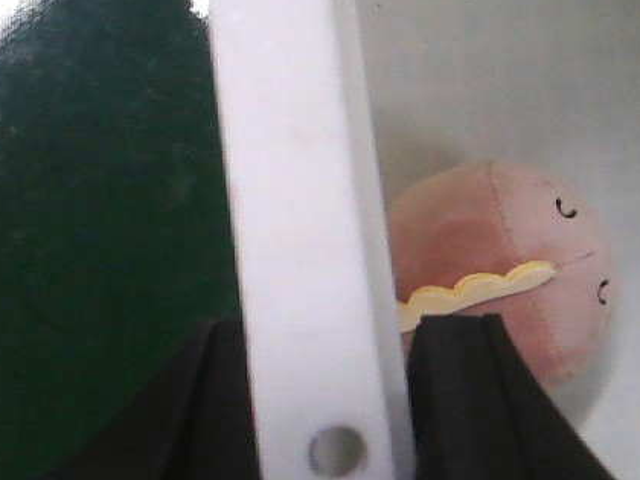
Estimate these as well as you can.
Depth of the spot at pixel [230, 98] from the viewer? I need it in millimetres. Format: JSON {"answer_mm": 87}
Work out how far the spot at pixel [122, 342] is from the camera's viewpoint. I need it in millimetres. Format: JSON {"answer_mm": 322}
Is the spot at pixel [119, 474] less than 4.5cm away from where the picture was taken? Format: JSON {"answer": false}
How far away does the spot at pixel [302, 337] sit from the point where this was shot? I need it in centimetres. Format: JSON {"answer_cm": 8.4}
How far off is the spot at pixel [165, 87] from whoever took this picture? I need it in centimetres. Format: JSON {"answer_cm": 33.0}
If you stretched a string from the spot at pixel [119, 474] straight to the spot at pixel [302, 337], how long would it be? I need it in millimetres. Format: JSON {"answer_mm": 23}
